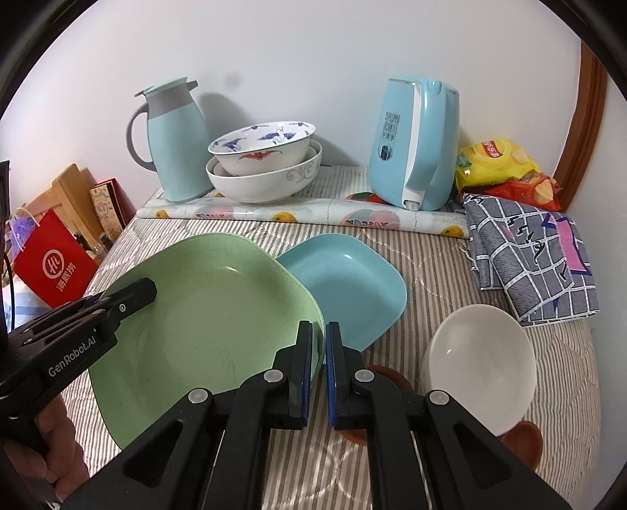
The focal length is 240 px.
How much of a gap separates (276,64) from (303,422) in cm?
49.7

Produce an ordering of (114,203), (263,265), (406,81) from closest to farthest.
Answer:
(263,265), (406,81), (114,203)

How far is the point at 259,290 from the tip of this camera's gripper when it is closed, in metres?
0.059

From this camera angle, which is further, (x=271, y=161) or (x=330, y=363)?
(x=271, y=161)

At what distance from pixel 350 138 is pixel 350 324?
363 millimetres

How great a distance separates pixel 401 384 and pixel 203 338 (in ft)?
0.531

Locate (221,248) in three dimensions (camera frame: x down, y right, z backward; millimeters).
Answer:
(-14, -73, -173)

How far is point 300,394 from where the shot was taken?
0.229 ft

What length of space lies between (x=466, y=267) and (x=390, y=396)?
291mm

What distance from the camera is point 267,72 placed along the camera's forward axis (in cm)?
33.5

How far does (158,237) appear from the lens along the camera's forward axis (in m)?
0.361

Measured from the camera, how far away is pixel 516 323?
0.170m

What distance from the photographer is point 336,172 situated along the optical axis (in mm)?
446

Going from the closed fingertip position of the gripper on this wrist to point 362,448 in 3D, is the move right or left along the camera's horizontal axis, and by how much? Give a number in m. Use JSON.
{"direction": "right", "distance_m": 0.038}

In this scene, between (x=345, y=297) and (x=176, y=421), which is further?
(x=345, y=297)

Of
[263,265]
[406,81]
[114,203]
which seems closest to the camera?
[263,265]

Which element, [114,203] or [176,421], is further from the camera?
[114,203]

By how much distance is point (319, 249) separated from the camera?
0.296 meters

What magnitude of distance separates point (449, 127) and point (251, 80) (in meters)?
0.361

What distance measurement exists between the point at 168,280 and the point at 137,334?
0.162ft

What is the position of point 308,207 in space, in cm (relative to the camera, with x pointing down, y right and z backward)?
(-8.5, -1.3, -33.8)

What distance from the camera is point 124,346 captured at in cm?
12.4

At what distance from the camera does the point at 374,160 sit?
1.132 feet

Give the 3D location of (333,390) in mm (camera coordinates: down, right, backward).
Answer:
(41, 5, -73)

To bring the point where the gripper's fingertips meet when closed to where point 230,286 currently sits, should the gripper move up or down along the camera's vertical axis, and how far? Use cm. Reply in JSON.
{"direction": "up", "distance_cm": 2.2}

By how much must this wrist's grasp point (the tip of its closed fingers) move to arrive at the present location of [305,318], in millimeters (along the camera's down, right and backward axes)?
(-7, -8, -10)

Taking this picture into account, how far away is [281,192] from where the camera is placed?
0.335 meters
